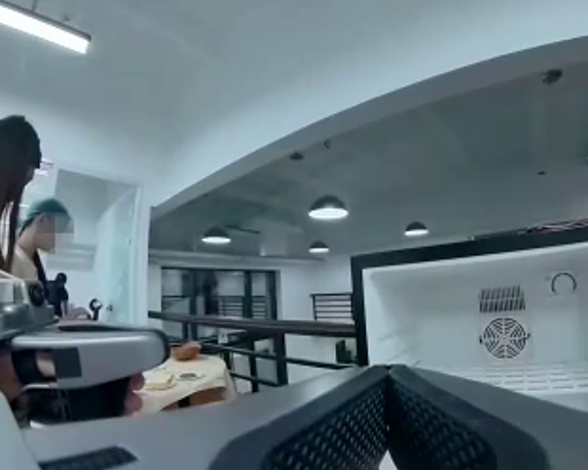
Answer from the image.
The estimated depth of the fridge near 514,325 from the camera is 40.8 cm.
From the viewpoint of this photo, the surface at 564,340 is 34.5 cm away.
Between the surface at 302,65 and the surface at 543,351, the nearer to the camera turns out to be the surface at 543,351.
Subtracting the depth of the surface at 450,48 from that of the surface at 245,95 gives 124.3 cm.
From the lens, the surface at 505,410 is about 5.7 cm away.
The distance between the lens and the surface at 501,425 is 5.2 cm.
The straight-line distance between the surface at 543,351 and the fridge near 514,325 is 7.7 cm.
